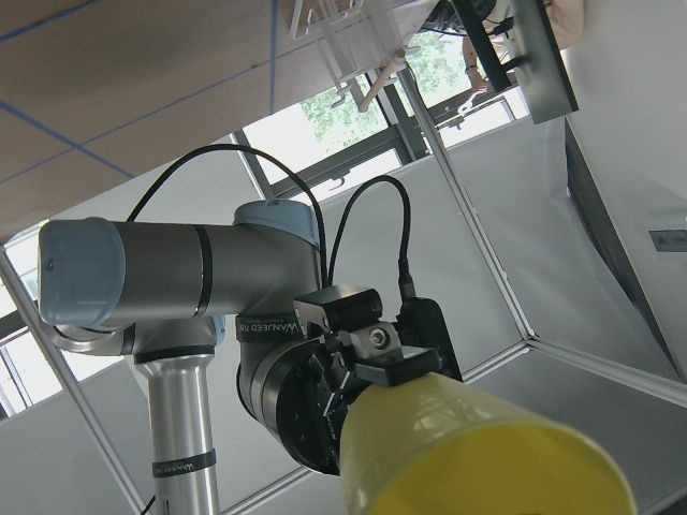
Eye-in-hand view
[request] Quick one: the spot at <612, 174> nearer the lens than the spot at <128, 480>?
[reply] no
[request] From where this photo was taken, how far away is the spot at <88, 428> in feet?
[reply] 4.1
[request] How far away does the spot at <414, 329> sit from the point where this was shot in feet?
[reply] 1.2
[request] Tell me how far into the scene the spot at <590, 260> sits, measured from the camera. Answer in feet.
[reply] 10.0
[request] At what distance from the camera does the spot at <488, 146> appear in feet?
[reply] 9.3
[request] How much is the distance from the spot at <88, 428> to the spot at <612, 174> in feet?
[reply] 9.0
